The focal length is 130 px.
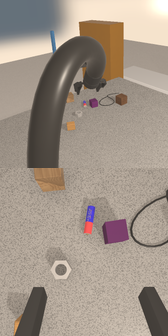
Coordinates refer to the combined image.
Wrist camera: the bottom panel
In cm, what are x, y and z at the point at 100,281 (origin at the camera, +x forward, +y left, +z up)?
(23.4, -3.1, -5.5)

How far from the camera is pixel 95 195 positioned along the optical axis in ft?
0.781

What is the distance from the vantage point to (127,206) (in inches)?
9.35

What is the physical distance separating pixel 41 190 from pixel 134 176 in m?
0.179

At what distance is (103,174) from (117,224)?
112 millimetres

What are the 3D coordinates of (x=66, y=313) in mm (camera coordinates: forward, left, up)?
(233, 33, -114)

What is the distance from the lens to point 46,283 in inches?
9.23

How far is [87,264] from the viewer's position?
0.772 feet

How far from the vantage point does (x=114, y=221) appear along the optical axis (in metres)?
0.203

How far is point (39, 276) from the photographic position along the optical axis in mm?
235

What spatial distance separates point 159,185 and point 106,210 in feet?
0.364

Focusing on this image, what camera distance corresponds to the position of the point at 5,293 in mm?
234

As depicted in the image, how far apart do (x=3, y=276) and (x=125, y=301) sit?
0.232 meters

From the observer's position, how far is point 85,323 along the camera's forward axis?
0.233m

